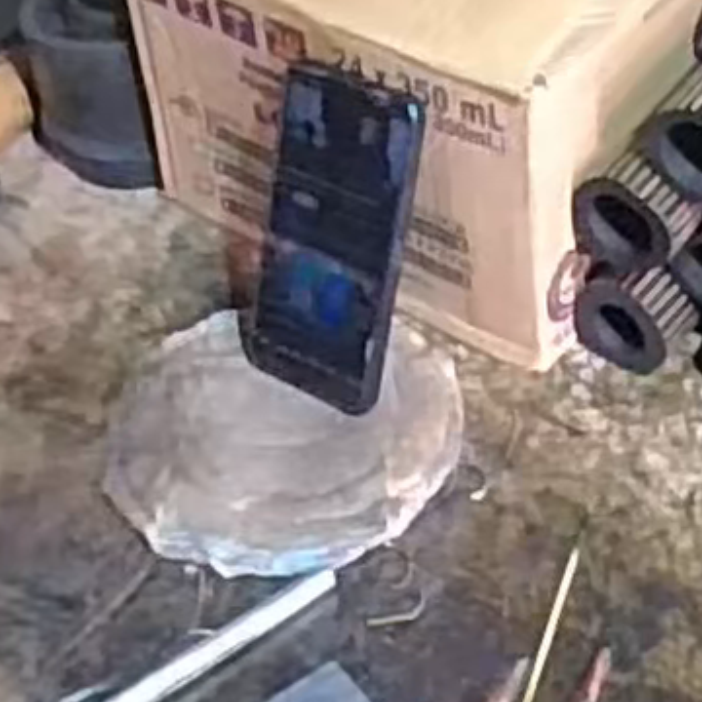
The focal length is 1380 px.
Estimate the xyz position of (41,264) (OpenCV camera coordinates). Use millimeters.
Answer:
(-173, -49, 795)

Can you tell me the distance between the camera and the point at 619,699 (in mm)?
576

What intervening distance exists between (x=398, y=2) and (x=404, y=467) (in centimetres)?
21.8

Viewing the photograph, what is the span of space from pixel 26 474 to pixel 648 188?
0.329 metres

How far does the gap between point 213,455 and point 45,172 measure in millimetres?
264

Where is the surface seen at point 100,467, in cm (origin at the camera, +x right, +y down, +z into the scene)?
(-12.1, 5.6, 68.9)

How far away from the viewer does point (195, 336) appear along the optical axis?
0.735 m

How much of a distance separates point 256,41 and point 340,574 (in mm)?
256

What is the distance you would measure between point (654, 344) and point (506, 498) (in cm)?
10.6

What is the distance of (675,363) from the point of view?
70.0cm

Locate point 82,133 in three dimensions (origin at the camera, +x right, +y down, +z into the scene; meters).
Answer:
(-0.157, -0.128, 0.824)

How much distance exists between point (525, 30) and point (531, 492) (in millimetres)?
217

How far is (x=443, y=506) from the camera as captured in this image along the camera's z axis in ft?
2.154

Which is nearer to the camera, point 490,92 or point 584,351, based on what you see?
point 490,92

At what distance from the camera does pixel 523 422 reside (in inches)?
27.02

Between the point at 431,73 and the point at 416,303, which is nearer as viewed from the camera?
the point at 431,73

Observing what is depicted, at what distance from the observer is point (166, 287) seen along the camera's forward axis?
0.775 meters

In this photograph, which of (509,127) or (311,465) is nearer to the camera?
(509,127)

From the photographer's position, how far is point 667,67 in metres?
0.649

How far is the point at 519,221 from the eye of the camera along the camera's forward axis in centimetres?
64.0

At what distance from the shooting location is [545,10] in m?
0.588
